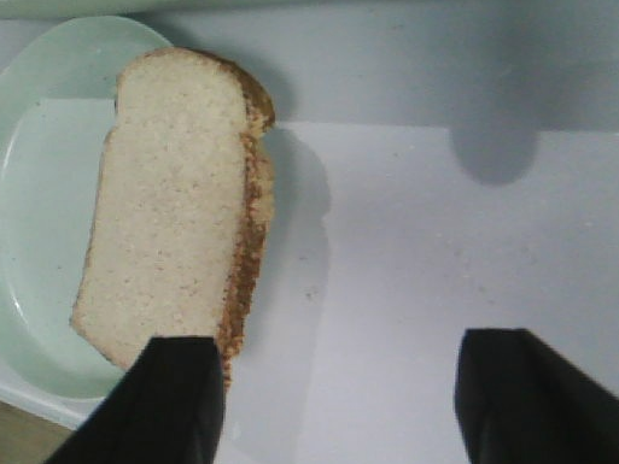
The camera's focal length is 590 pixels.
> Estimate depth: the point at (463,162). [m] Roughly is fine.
0.22 metres
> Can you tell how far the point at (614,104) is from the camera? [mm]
197 millimetres
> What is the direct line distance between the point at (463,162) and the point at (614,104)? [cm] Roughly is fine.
5 centimetres
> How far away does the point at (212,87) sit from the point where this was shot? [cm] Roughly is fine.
23 centimetres
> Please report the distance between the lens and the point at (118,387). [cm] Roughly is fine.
9 centimetres
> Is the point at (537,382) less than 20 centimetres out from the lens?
Yes
